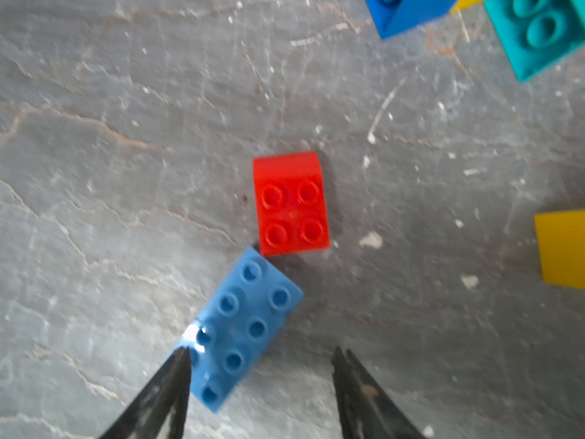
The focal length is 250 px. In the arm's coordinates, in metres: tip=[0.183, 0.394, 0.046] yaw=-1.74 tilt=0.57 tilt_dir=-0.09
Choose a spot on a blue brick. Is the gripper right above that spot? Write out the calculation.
Blue brick: pixel (242, 325)
Spot straight below the gripper: (268, 347)
Offset right in the picture ≈ -0.011 m
Offset up in the picture ≈ 0.007 m
Picture right, in the arm's axes = (cos(yaw), sin(yaw)) = (cos(-1.74), sin(-1.74)) = (-0.168, -0.986)
Picture up, in the arm's axes = (-sin(yaw), cos(yaw)) = (0.986, -0.168)
Move = offset right · picture right + offset up · picture up = -0.011 · (-0.168, -0.986) + 0.007 · (0.986, -0.168) = (0.009, 0.010) m
New position = tip + move = (0.183, 0.394) + (0.009, 0.010) = (0.192, 0.404) m
Distance to move = √(0.009² + 0.010²) = 0.013 m
Lined up (within 0.02 m)? 0.013 < 0.02, so yes
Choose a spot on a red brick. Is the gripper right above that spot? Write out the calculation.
Red brick: pixel (291, 202)
Spot straight below the gripper: (268, 347)
Offset right in the picture ≈ 0.009 m
Offset up in the picture ≈ 0.057 m
Picture right, in the arm's axes = (cos(yaw), sin(yaw)) = (cos(-1.74), sin(-1.74)) = (-0.168, -0.986)
Picture up, in the arm's axes = (-sin(yaw), cos(yaw)) = (0.986, -0.168)
Move = offset right · picture right + offset up · picture up = 0.009 · (-0.168, -0.986) + 0.057 · (0.986, -0.168) = (0.055, -0.018) m
New position = tip + move = (0.183, 0.394) + (0.055, -0.018) = (0.238, 0.376) m
Distance to move = √(0.055² + (-0.018)²) = 0.058 m
Lined up (within 0.02 m)? 0.058 ≥ 0.02, so no
